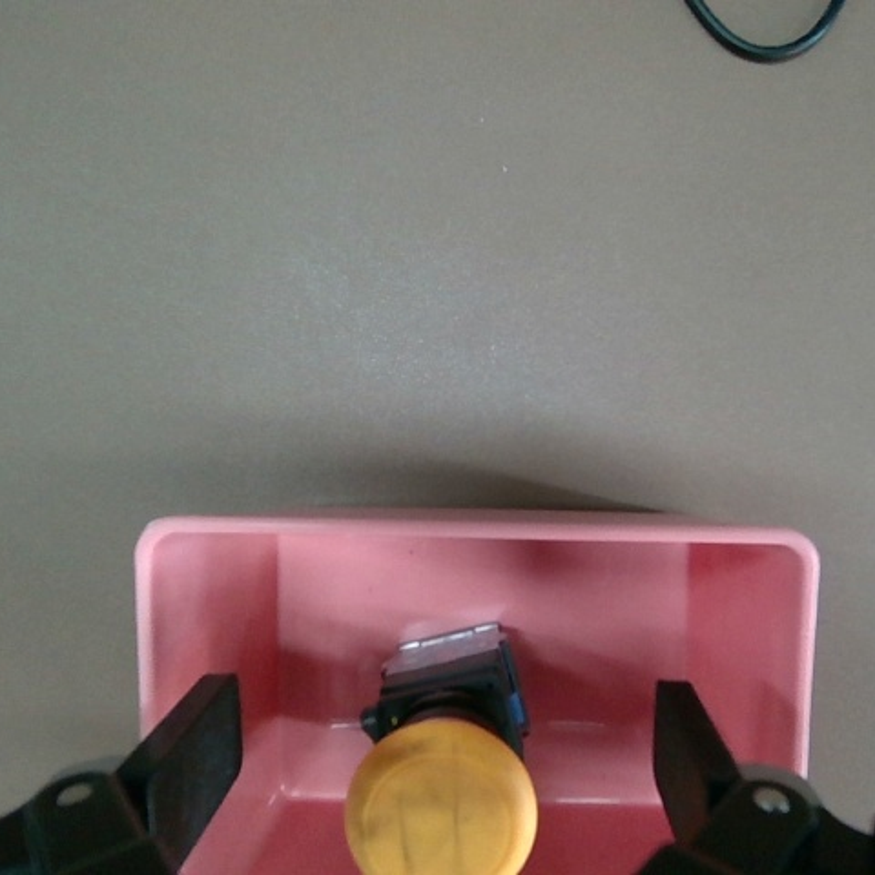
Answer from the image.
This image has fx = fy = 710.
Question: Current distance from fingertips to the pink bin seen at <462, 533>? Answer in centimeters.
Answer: approx 4.0 centimeters

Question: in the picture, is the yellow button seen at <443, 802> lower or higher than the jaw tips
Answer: The yellow button seen at <443, 802> is lower in the picture.

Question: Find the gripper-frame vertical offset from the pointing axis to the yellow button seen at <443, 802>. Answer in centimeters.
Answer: Go 0.8 centimeters down.

